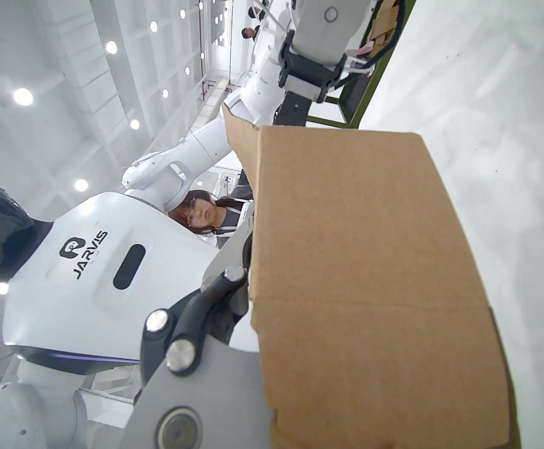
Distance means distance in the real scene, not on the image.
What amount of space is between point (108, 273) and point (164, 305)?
0.304 feet

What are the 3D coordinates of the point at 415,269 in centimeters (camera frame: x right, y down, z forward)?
(4.8, 1.7, 6.2)

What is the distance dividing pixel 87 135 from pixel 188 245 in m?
5.072

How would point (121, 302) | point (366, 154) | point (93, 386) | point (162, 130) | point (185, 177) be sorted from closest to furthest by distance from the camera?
1. point (366, 154)
2. point (121, 302)
3. point (185, 177)
4. point (93, 386)
5. point (162, 130)

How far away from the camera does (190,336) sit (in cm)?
6.1

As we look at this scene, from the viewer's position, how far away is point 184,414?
4.8 centimetres

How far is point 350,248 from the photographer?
0.065 metres

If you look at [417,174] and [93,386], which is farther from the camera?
[93,386]

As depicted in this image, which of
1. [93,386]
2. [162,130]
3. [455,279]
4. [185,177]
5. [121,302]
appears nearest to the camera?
[455,279]

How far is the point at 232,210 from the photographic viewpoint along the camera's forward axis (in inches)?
39.77

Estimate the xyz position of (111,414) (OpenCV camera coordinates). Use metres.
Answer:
(-3.015, 3.929, 3.606)

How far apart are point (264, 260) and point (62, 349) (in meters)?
0.354

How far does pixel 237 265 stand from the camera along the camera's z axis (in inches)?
3.49

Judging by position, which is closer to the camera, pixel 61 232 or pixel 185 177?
pixel 61 232

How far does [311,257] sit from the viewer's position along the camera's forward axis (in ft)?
0.210

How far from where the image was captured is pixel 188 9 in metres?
4.982

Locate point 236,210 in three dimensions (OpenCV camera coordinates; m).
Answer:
(-0.143, -0.028, 1.008)

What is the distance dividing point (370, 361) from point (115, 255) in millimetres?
340

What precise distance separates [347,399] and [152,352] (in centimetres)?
5.8

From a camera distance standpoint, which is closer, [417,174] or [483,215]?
[417,174]

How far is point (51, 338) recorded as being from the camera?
236 millimetres

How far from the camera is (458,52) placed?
10.55 inches

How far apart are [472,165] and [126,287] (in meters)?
0.502
